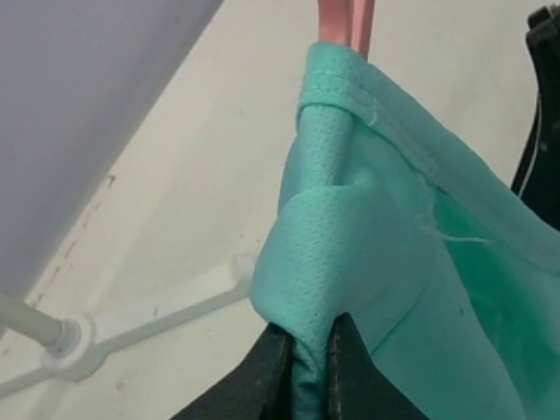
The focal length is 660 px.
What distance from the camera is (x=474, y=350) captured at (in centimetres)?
19.6

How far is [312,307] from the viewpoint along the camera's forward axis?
0.129 m

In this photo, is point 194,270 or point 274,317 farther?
point 194,270

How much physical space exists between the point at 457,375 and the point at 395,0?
0.603 m

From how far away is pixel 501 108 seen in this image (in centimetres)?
59.2

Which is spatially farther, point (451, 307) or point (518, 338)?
point (518, 338)

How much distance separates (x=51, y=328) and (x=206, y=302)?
0.134m

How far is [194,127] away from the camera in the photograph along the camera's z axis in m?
0.730

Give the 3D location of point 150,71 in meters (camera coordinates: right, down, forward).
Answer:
(-0.150, -0.162, 0.802)

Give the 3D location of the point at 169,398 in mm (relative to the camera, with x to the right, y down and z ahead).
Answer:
(-94, 161, 563)

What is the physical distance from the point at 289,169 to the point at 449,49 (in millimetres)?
554

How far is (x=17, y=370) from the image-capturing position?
618 mm

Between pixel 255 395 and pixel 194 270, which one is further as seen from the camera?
pixel 194 270

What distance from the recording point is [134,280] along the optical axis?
648 mm

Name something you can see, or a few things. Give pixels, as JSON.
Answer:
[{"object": "t-shirt", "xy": [469, 296]}]

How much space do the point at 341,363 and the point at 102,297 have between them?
1.883ft

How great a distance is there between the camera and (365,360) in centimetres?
11.2

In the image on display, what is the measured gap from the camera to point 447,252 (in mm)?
187
